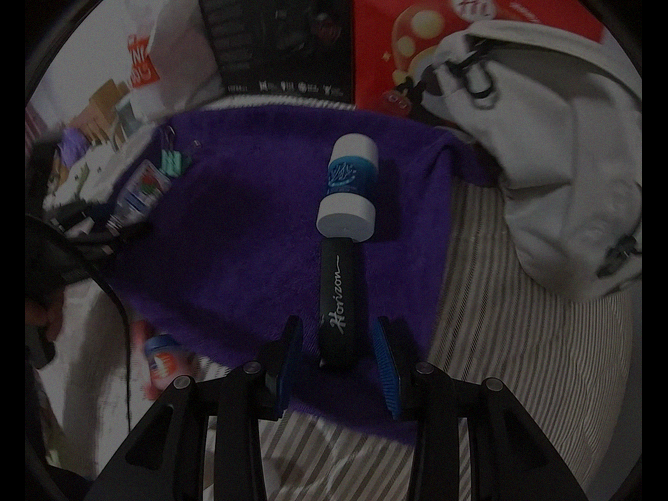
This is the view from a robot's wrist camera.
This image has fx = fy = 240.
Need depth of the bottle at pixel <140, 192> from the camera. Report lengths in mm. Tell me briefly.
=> It's 166 millimetres away.
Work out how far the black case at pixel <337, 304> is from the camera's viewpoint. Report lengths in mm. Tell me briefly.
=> Around 134 millimetres.
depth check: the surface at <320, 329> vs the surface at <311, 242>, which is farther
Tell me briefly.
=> The surface at <311, 242>, I'd say.
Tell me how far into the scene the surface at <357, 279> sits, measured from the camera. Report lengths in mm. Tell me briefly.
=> That's 146 millimetres.
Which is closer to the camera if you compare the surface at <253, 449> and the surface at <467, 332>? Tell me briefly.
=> The surface at <253, 449>.
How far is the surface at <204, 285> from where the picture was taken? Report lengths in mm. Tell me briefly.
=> Around 154 millimetres.
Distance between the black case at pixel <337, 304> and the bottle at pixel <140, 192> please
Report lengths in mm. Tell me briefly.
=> The distance is about 219 millimetres.
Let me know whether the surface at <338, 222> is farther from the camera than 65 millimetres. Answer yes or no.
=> Yes.
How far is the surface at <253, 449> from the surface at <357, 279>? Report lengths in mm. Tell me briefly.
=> Just about 114 millimetres.
